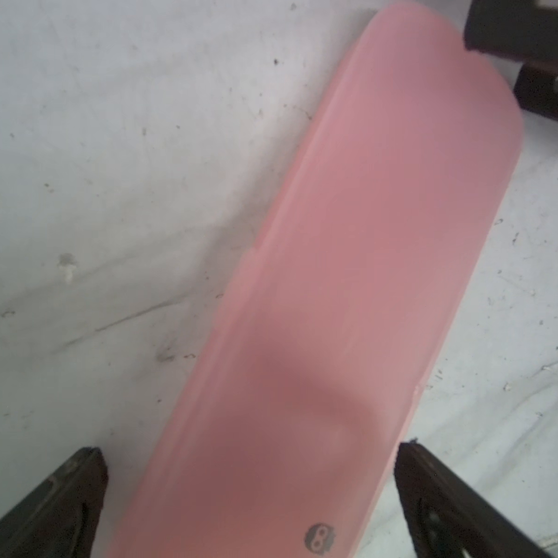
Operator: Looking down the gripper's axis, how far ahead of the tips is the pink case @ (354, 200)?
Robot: ~1.8 inches.
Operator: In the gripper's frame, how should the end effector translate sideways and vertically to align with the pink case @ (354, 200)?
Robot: 1.6 inches right, 2.4 inches up.
